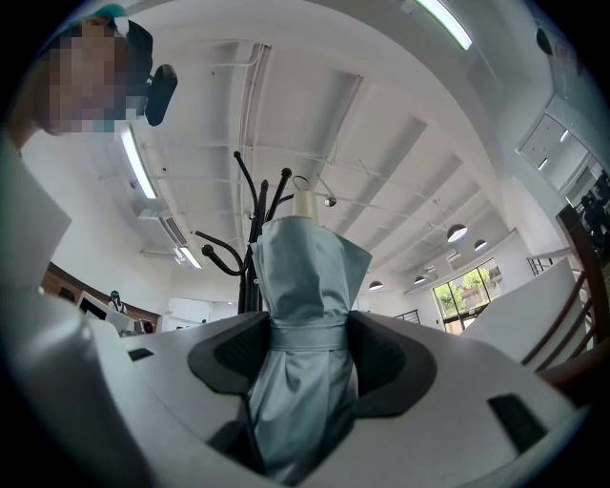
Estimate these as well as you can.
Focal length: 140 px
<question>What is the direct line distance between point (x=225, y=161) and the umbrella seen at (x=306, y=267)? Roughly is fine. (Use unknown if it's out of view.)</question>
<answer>Approximately 2.6 metres</answer>
